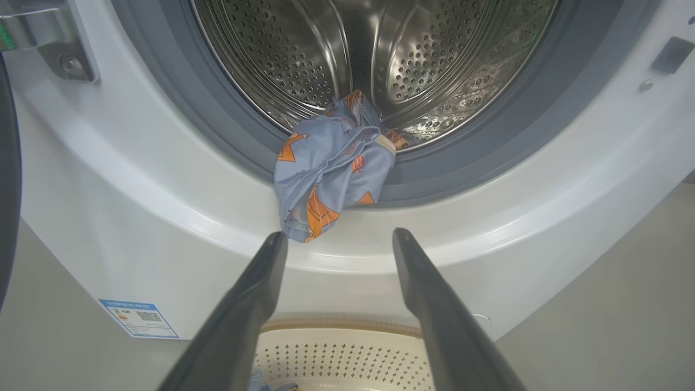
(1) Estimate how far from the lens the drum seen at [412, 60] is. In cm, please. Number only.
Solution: 51.5
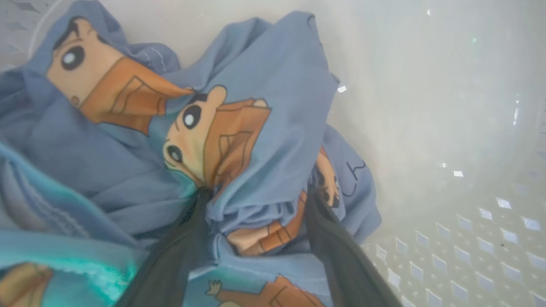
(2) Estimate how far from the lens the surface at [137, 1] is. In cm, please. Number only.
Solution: 14.5
